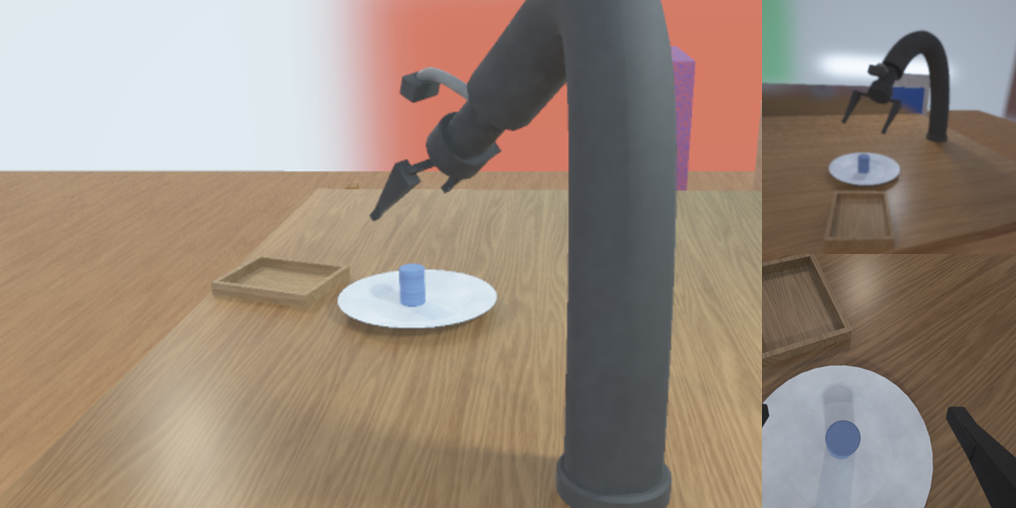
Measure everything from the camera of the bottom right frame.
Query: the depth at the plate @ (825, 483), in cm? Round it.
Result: Maybe 23 centimetres.
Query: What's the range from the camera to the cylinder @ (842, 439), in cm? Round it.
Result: About 21 centimetres from the camera.
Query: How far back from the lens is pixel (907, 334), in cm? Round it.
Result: Around 33 centimetres.
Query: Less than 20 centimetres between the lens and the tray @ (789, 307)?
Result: Nope
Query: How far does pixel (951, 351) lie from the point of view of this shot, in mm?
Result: About 334 millimetres from the camera.
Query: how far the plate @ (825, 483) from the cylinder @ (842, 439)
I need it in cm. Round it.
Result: I'd say 6 centimetres.
